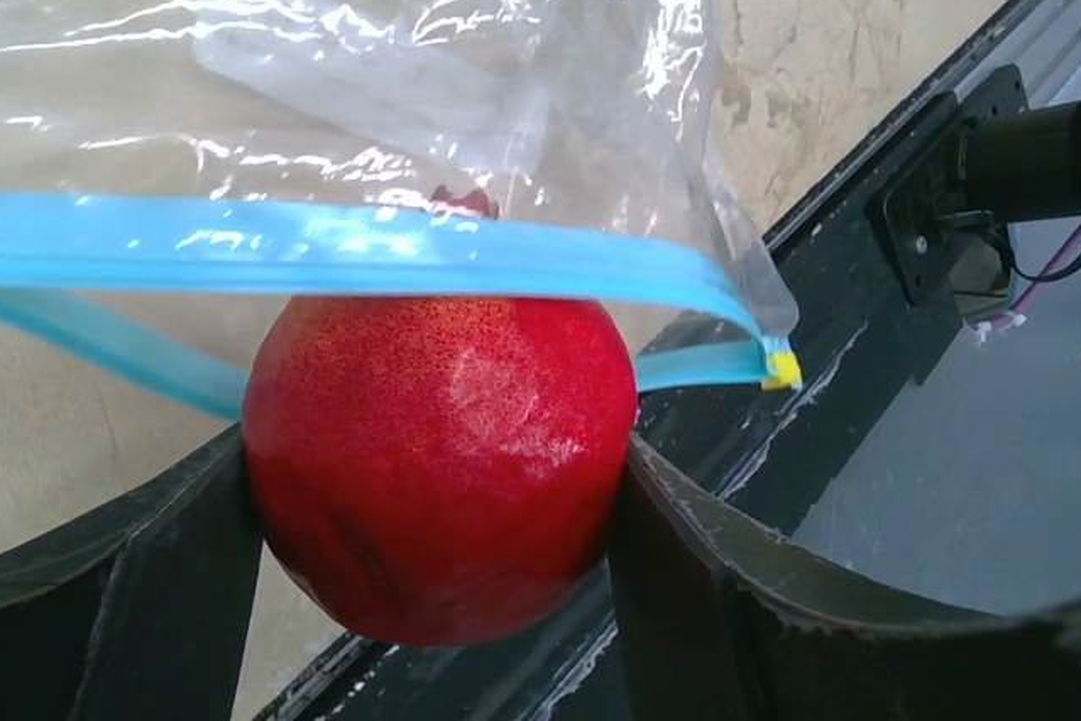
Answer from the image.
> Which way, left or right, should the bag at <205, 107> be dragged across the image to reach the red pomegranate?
Right.
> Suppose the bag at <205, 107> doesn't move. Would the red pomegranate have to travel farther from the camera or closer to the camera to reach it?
Farther.
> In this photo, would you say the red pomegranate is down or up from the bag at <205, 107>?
Down.
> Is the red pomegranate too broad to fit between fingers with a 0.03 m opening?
Yes.
